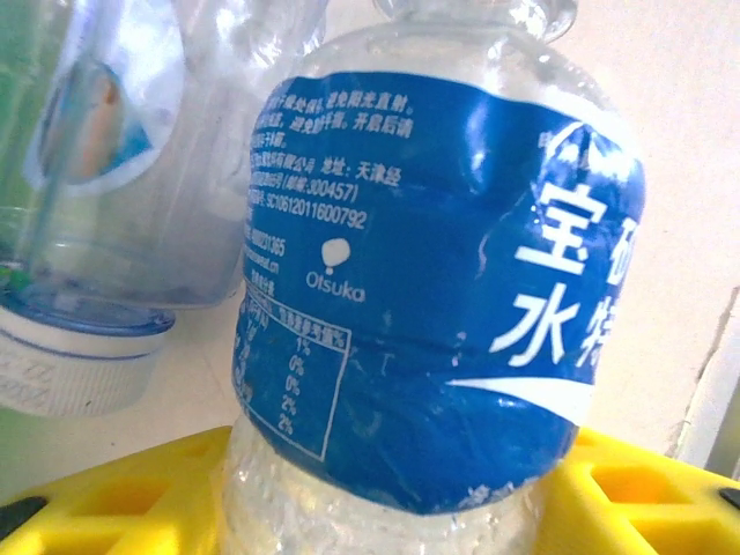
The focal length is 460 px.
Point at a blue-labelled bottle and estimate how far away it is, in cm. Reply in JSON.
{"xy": [428, 290], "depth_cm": 5.4}
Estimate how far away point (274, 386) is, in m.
0.062
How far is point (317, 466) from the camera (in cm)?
5.8
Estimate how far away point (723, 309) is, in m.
0.119
